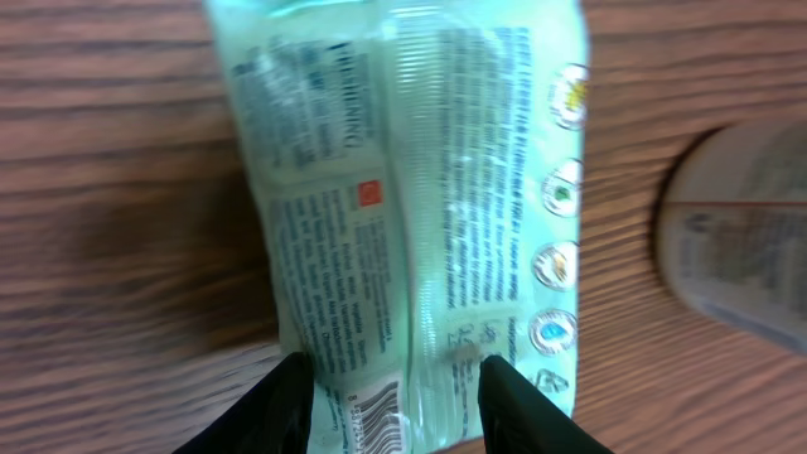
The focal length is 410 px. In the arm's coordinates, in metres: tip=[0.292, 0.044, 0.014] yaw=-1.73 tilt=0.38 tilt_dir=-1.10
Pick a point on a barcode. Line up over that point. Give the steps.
Barcode: at (380, 418)
Spot straight below the gripper: (390, 361)
Offset right in the picture ≈ -0.004 m
Offset up in the picture ≈ -0.016 m
Picture right, in the arm's axes = (cos(yaw), sin(yaw)) = (cos(-1.73), sin(-1.73)) = (-0.159, -0.987)
Picture up, in the arm's axes = (-sin(yaw), cos(yaw)) = (0.987, -0.159)
Move = offset right × picture right + offset up × picture up = -0.004 × (-0.159, -0.987) + (-0.016) × (0.987, -0.159) = (-0.015, 0.006) m
Goal = tip + move = (0.292, 0.044) + (-0.015, 0.006) = (0.277, 0.050) m
Length of the move = √((-0.015)² + 0.006²) = 0.016 m
Already lined up (within 0.02 m)? 0.016 < 0.02, so yes
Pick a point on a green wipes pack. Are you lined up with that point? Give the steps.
Green wipes pack: at (410, 98)
Spot straight below the gripper: (390, 361)
Offset right in the picture ≈ 0.005 m
Offset up in the picture ≈ 0.063 m
Picture right, in the arm's axes = (cos(yaw), sin(yaw)) = (cos(-1.73), sin(-1.73)) = (-0.159, -0.987)
Picture up, in the arm's axes = (-sin(yaw), cos(yaw)) = (0.987, -0.159)
Move = offset right × picture right + offset up × picture up = 0.005 × (-0.159, -0.987) + 0.063 × (0.987, -0.159) = (0.061, -0.015) m
Goal = tip + move = (0.292, 0.044) + (0.061, -0.015) = (0.353, 0.029) m
Length of the move = √(0.061² + (-0.015)²) = 0.063 m
Lined up (within 0.02 m)? 0.063 ≥ 0.02, so no
